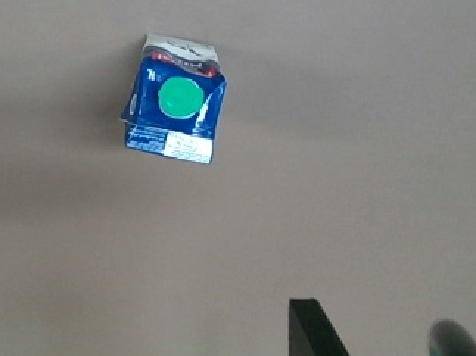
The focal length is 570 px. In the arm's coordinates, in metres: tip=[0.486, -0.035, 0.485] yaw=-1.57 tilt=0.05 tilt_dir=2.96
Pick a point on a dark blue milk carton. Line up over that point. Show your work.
Dark blue milk carton: pixel (173, 111)
Where the gripper would land: (144, 117)
Offset right in the picture ≈ 0.023 m
Offset up in the picture ≈ 0.006 m
Picture right, in the arm's axes = (cos(yaw), sin(yaw)) = (cos(-1.57), sin(-1.57)) = (0.001, -1.000)
Picture up, in the arm's axes = (-sin(yaw), cos(yaw)) = (1.000, 0.001)
Move = offset right × picture right + offset up × picture up = 0.023 × (0.001, -1.000) + 0.006 × (1.000, 0.001) = (0.006, -0.023) m
New position = tip + move = (0.486, -0.035) + (0.006, -0.023) = (0.492, -0.058) m
Distance to move = √(0.006² + (-0.023)²) = 0.024 m
Lined up before moving (within 0.02 m)? 0.024 ≥ 0.02, so no
